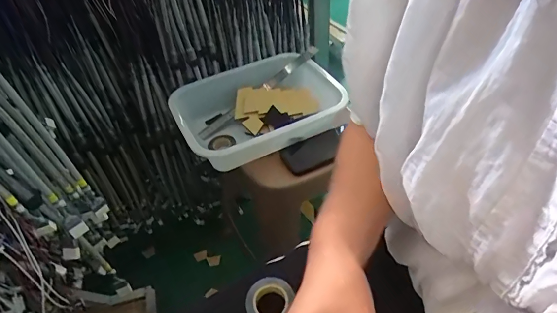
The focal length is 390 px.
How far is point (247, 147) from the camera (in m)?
0.779
